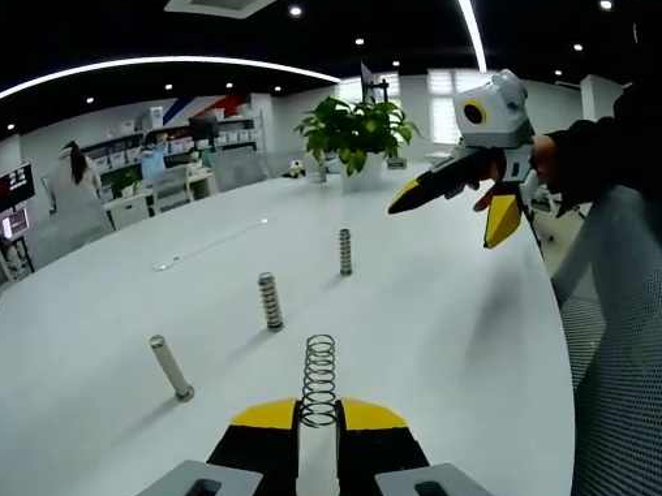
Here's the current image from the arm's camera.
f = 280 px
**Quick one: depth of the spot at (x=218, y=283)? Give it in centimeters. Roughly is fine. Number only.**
35

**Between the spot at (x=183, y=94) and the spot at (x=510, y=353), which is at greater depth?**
spot at (x=183, y=94)

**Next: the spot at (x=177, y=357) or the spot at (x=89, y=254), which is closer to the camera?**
spot at (x=177, y=357)

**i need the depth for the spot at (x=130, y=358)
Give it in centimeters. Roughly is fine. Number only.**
21

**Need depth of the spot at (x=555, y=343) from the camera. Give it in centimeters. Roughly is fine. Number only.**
19

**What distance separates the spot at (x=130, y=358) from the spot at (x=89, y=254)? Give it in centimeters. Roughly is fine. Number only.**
64

